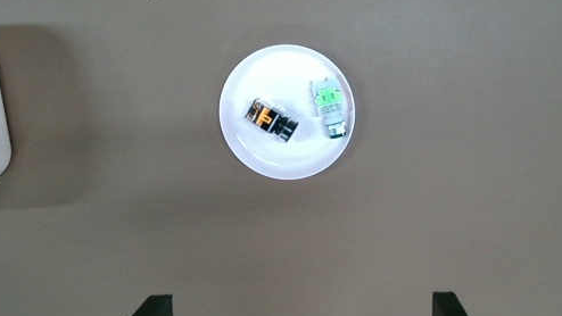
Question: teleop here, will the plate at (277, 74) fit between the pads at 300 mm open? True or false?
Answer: true

